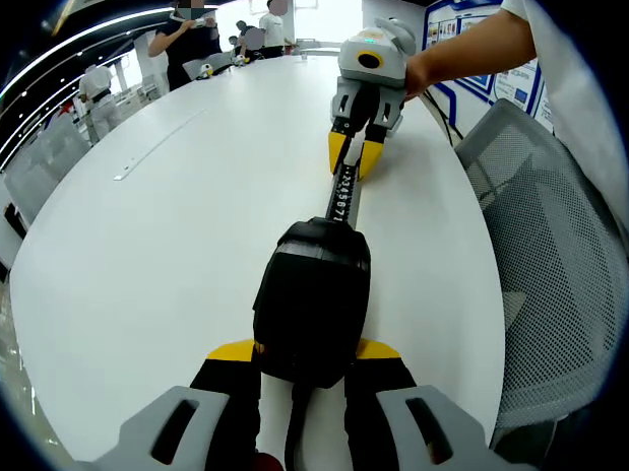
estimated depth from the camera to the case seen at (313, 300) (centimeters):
7.0
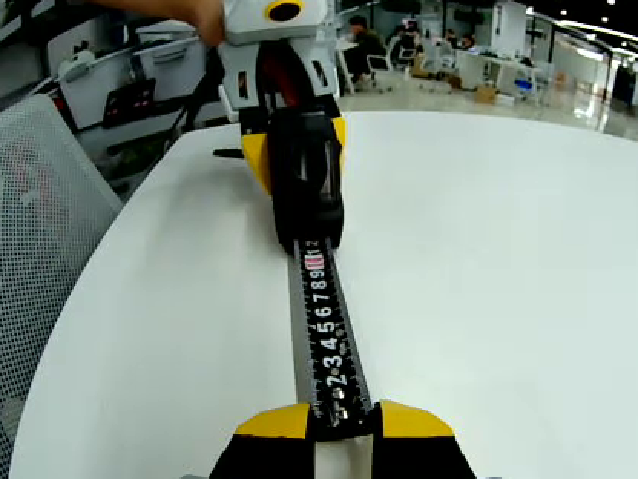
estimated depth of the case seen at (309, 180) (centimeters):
20.7
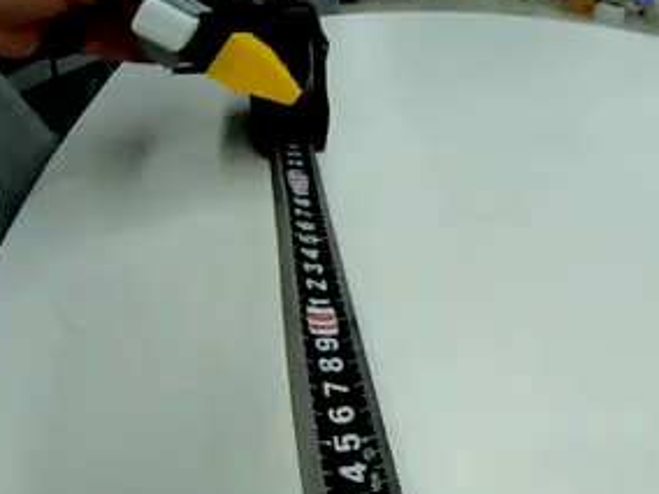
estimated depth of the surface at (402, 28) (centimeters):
52.9
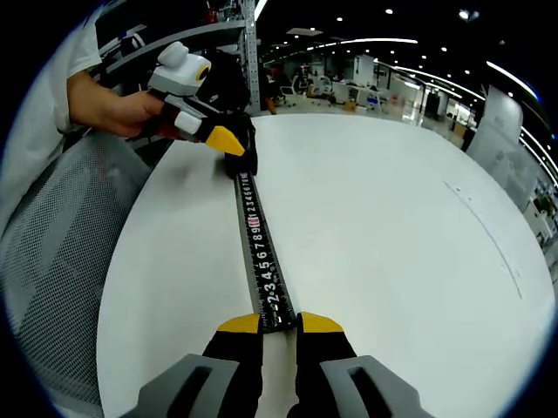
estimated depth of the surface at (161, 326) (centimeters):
10.9
